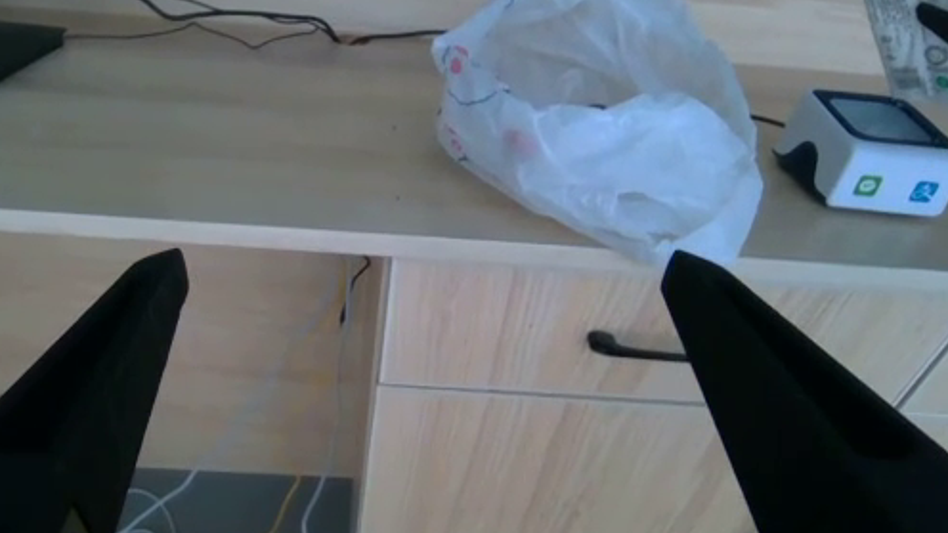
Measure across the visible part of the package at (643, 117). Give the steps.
Physical size: about 23.5 cm
Endpoints: (455, 29), (757, 170)
Size in pixels = sqrt((757 - 455)^2 + (170 - 29)^2) = 333 px
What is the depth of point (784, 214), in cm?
51.8
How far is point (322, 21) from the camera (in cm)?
79.3
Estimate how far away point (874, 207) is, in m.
0.526
